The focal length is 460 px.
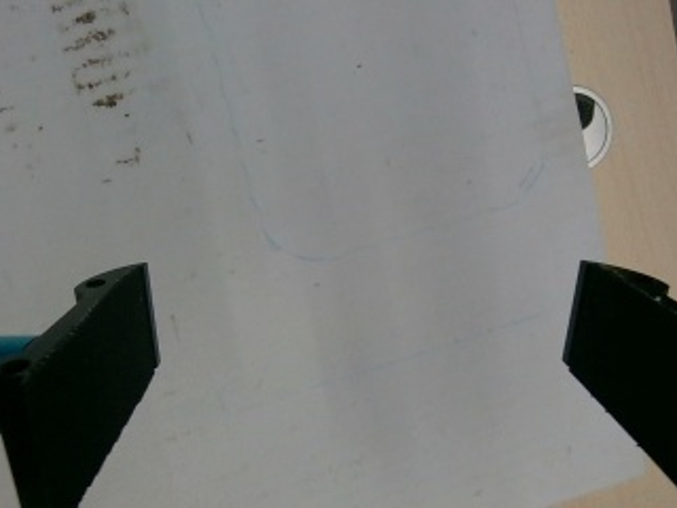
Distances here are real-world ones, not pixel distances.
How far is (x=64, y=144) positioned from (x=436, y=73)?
21.1 cm

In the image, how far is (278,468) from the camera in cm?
26.9

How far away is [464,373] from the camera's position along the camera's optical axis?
0.924 ft

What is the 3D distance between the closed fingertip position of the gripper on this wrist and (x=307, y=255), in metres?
0.15

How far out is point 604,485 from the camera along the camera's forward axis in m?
0.30

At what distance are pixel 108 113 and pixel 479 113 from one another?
0.683 feet

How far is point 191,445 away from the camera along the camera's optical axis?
26.0 cm

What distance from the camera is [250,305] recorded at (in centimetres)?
26.0

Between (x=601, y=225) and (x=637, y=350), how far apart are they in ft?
0.85

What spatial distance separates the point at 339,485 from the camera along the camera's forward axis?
27.5 cm

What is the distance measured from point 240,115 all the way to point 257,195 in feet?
0.15

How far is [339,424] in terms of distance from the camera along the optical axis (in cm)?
27.2

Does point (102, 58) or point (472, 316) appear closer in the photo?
point (102, 58)

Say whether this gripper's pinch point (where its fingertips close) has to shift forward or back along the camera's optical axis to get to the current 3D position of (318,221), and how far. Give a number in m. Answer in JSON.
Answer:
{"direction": "forward", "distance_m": 0.149}

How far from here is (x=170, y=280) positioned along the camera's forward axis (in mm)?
252

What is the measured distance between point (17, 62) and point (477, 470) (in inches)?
13.86

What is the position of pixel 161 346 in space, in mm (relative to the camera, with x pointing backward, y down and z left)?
(-254, 52, 100)

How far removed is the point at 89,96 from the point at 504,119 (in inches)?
9.20

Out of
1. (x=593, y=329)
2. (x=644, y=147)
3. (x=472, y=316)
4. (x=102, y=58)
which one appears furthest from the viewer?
(x=644, y=147)

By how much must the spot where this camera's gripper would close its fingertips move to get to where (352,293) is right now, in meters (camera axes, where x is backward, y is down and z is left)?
(-0.155, 0.016, -0.006)

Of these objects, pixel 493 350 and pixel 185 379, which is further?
pixel 493 350

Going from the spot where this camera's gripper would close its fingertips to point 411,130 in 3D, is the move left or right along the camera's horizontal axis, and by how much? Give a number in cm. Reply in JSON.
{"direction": "right", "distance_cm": 4.0}

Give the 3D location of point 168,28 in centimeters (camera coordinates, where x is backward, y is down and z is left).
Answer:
(-24.3, -12.2, 9.3)

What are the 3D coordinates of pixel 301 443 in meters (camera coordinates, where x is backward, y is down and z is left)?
(-0.270, 0.112, 0.022)

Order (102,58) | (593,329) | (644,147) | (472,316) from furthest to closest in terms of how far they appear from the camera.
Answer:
(644,147), (472,316), (102,58), (593,329)

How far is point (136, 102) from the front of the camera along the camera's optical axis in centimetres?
24.3
